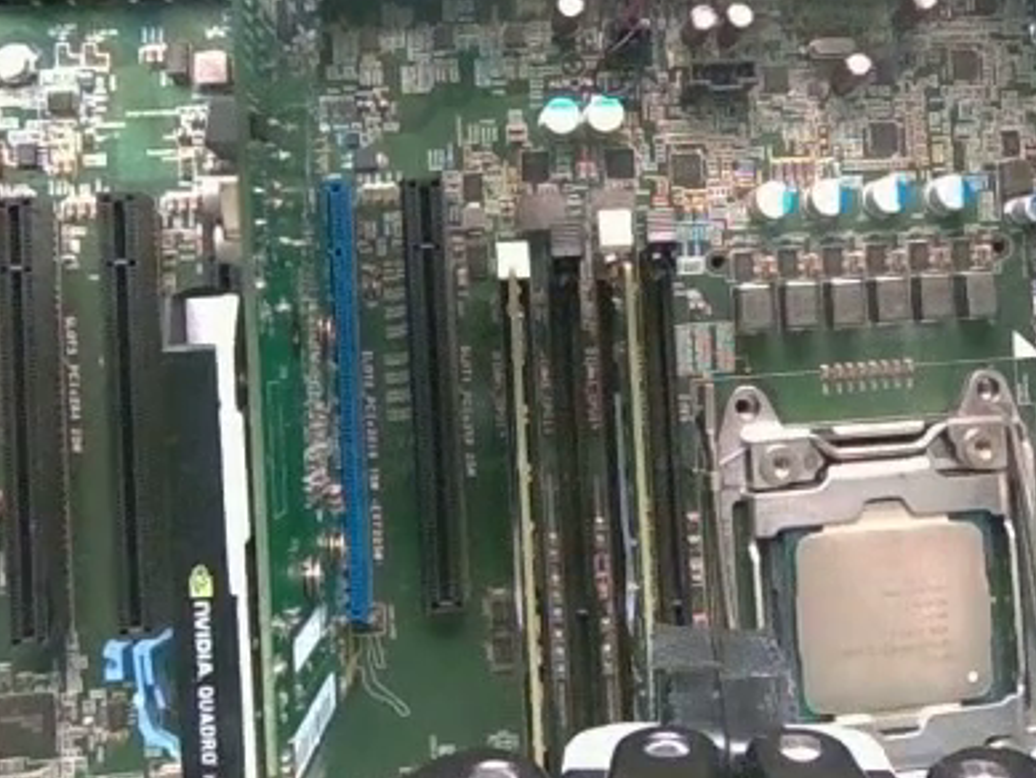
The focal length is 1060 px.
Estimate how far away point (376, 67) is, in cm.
23.0
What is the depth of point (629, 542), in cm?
22.8
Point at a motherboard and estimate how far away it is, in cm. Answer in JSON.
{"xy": [315, 390], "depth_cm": 19.3}
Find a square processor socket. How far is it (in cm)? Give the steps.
Pixel: (896, 600)
Endpoints: (796, 619), (990, 613)
Size in pixels = sqrt((990 - 796)^2 + (619 - 613)^2) = 194 px
Physical size ≈ 4.3 cm
Distance = focal length * physical size / size in pixels = 1060 * 4.3 / 194 = 23.5 cm
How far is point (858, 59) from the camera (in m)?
0.230
